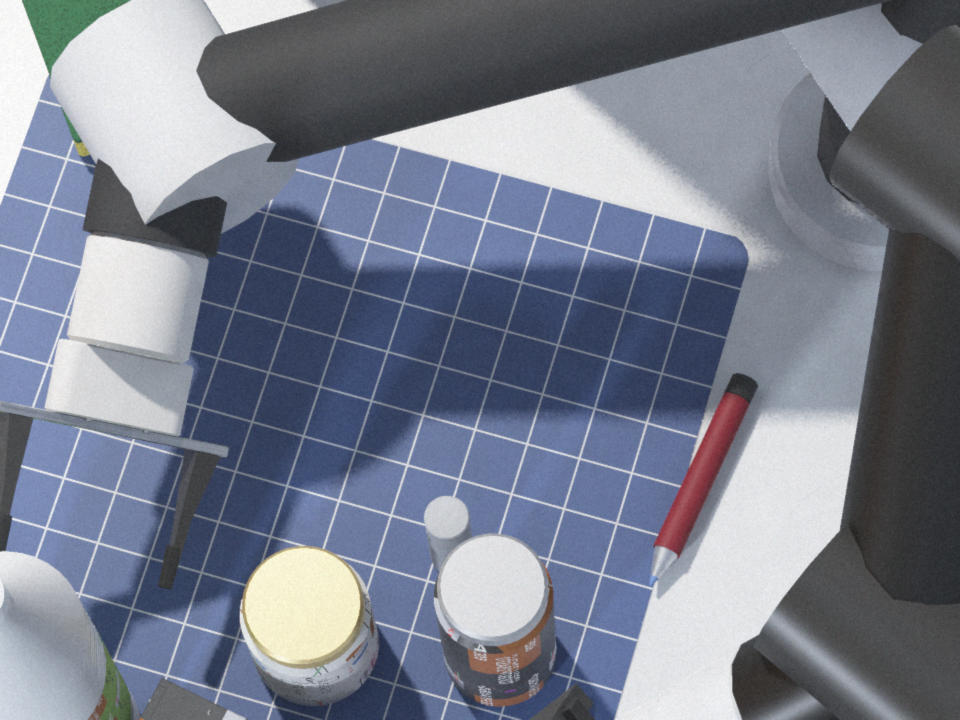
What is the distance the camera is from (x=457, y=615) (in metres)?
1.887

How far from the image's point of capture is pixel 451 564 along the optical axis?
1.896m

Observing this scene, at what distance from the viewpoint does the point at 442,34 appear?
1894mm

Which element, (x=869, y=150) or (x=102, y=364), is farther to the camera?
(x=102, y=364)

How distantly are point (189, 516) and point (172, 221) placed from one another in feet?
0.556

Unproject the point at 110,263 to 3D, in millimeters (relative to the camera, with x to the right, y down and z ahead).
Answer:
(-202, -53, 1941)

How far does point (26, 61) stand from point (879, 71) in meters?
0.557

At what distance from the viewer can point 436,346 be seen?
2.094 meters

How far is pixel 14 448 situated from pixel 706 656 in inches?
16.24

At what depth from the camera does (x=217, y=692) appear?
2.031 metres

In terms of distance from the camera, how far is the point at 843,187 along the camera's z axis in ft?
4.915

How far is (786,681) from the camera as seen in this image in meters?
1.541

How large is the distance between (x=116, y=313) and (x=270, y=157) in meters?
0.120

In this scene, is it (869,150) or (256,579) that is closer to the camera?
(869,150)

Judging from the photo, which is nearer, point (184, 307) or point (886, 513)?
point (886, 513)

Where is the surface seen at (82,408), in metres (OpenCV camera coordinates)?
(-0.218, 0.027, 1.946)

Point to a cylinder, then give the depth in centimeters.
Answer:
(446, 527), 197.6 centimeters

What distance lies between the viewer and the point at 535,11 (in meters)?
1.880

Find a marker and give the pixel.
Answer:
(702, 473)
